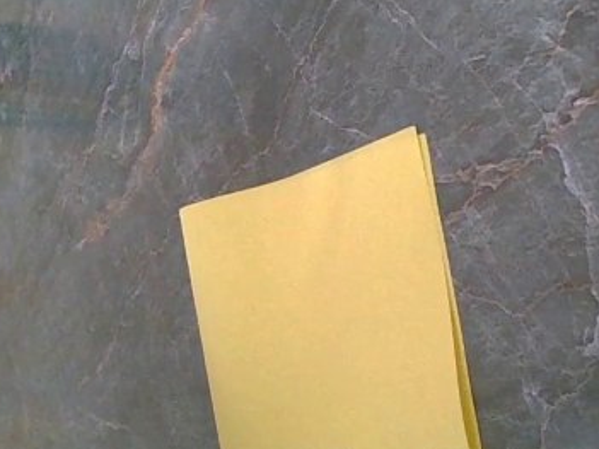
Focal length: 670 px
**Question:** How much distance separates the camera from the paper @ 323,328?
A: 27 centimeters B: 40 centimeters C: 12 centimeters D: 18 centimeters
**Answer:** D

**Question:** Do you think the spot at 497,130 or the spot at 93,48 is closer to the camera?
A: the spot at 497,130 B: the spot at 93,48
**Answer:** A

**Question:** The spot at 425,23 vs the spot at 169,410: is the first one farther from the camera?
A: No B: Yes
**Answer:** A

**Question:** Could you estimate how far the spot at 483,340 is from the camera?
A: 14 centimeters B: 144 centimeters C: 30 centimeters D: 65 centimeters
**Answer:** A

